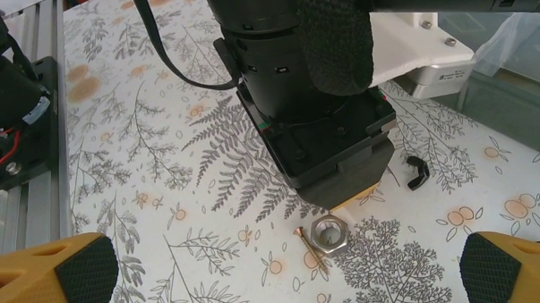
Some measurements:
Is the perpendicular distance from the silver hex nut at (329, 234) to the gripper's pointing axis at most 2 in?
no
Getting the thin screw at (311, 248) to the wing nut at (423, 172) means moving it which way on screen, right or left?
right
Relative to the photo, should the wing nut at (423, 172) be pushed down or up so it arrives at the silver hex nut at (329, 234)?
down
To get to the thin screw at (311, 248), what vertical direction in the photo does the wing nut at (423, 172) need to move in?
down
